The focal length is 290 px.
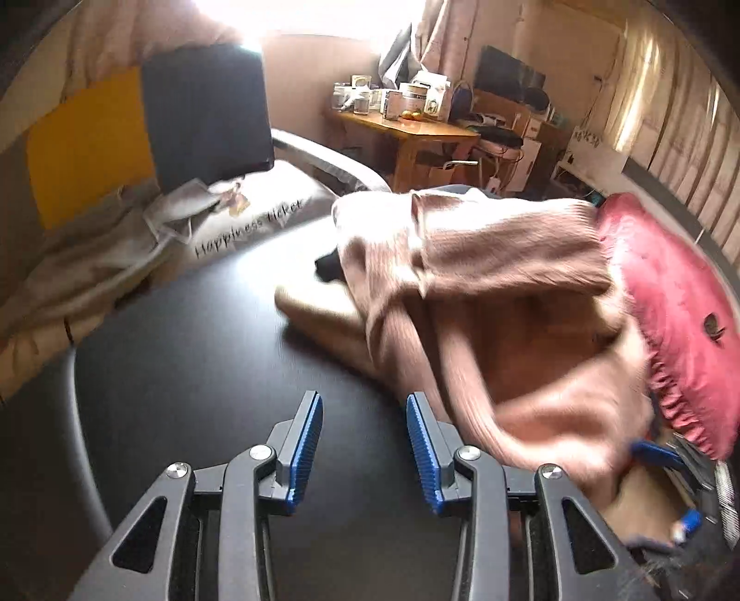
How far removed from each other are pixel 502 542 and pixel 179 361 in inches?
11.67

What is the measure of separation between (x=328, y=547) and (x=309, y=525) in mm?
24

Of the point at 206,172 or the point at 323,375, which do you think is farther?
the point at 206,172

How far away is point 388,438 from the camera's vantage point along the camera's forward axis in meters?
0.23

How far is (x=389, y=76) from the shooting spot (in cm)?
88.6

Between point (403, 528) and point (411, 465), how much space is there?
5.5 cm

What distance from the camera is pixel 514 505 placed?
62 mm

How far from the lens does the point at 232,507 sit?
0.05 metres

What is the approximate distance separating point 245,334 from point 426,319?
0.18m

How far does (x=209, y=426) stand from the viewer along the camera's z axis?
0.21m

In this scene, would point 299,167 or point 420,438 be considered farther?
point 299,167

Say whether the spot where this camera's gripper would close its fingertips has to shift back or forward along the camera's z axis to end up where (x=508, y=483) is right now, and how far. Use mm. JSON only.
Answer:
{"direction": "back", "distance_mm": 64}

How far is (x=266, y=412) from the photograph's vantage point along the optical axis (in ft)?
0.75

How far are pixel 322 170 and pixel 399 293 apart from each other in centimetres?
56.2

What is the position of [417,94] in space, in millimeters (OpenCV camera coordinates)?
(227, -962, 906)

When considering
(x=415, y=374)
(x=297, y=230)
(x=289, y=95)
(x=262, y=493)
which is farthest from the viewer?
(x=289, y=95)

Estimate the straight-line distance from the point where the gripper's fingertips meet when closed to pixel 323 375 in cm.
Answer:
13.2

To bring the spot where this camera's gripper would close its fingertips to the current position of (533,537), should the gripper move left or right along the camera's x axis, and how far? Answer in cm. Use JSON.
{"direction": "right", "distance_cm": 4.6}

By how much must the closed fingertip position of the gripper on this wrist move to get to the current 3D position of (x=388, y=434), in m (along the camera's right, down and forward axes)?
(0.021, 0.061, 0.098)

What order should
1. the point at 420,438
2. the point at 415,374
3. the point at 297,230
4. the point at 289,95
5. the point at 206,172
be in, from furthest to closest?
the point at 289,95 > the point at 206,172 > the point at 297,230 > the point at 415,374 > the point at 420,438

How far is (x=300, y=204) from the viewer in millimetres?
563

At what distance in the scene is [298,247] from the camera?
14.13 inches

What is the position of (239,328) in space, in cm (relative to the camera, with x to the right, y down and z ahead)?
(-12.8, 0.7, 27.4)

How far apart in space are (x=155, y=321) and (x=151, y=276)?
24.4 centimetres

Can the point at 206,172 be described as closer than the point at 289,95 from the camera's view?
Yes

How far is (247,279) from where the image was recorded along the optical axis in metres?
0.32

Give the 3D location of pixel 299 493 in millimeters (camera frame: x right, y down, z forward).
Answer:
(-19, 50, 71)
